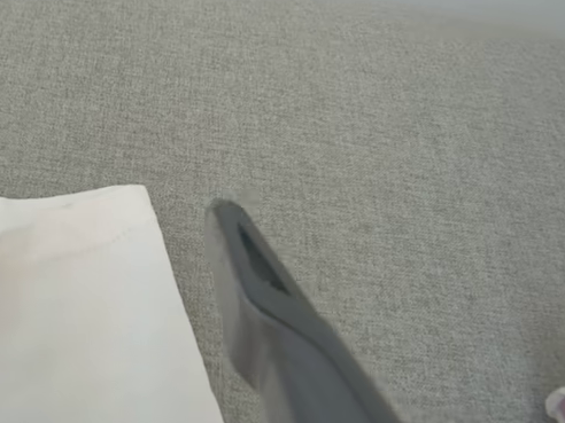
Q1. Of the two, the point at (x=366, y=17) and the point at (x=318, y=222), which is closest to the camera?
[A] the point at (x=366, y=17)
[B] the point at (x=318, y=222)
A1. B

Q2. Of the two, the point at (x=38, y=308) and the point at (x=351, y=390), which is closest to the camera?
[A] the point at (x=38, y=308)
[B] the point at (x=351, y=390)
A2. B

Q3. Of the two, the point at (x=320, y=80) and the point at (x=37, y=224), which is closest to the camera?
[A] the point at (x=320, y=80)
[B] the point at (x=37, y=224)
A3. B

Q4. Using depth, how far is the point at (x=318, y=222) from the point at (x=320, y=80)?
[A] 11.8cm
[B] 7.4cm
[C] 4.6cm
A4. B

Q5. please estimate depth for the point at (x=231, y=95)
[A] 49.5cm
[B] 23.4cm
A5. B

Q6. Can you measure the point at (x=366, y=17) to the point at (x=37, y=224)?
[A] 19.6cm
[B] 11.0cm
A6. A

